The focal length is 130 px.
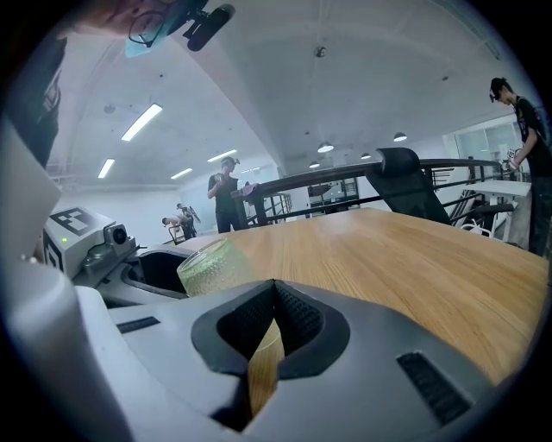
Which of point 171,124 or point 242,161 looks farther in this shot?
point 242,161

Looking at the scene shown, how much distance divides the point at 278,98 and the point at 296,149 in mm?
2480

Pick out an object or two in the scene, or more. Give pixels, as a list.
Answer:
- cup (211, 268)

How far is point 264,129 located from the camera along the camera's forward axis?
6.619 feet

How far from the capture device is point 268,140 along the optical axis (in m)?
2.509

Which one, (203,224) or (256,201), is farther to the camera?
(203,224)

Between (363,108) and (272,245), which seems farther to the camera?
(363,108)

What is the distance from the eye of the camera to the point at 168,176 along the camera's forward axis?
480.5cm

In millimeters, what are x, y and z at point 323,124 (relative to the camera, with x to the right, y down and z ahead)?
(1588, -3229, 3803)

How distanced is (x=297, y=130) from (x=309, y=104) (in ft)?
3.840

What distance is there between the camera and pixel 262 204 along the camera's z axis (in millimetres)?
882

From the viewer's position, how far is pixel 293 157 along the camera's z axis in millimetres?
5439

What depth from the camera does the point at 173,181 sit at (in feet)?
17.530

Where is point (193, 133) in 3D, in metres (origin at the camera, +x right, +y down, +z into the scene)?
(-2.612, -2.639, 3.221)

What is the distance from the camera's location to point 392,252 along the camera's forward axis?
0.211 meters

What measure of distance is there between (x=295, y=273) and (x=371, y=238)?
0.749 ft

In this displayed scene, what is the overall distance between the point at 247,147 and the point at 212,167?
1.769 metres

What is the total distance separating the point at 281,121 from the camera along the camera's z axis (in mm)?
3443
